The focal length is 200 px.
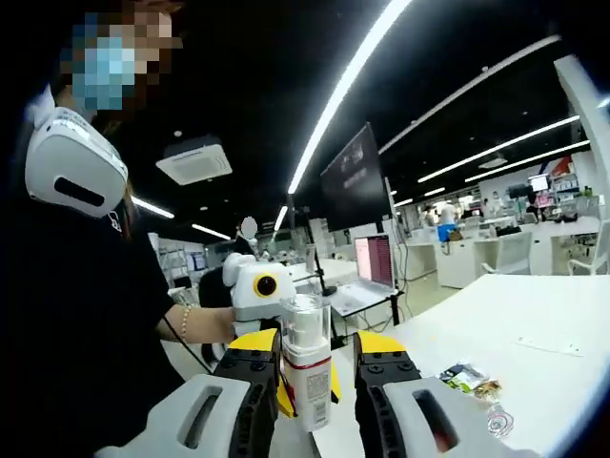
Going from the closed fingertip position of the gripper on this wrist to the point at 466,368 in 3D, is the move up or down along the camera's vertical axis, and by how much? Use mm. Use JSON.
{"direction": "down", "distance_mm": 281}

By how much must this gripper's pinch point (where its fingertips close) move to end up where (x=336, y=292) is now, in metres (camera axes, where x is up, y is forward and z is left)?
(-0.227, 0.865, -0.087)

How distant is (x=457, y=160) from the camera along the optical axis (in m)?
4.311

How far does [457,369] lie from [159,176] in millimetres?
4026

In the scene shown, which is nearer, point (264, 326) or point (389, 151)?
point (264, 326)

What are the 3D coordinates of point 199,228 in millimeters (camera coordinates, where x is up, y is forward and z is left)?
(236, 4875, 3266)

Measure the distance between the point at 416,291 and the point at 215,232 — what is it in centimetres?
505.5

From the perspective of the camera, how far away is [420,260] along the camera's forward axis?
3799 millimetres

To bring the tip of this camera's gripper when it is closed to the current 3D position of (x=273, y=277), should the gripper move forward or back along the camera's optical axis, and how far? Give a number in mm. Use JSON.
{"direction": "forward", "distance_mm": 91}

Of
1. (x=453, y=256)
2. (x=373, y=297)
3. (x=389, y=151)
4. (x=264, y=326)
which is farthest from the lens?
(x=389, y=151)

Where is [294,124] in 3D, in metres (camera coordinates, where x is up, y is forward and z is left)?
(1.555, 2.453, 0.326)

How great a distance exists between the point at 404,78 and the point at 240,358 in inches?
112.35

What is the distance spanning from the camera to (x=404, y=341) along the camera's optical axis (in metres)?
0.590

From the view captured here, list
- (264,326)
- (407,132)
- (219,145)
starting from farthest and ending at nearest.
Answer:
(407,132), (219,145), (264,326)

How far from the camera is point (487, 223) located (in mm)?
3613

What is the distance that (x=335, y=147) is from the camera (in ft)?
11.264

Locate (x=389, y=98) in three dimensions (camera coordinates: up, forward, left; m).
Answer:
(1.918, 2.171, -0.995)

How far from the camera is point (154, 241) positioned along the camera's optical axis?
12.286 ft

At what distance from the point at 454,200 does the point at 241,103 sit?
583.7 cm

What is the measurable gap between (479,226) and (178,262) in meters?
7.789

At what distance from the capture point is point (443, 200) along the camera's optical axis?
5.048 m

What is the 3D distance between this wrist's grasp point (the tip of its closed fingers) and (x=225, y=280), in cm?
16.1

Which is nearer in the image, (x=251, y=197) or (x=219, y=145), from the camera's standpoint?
(x=219, y=145)

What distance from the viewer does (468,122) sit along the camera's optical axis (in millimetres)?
2552

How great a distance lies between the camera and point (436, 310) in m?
0.736

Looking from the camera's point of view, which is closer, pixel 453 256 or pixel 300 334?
pixel 300 334

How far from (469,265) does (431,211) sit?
330.0 centimetres
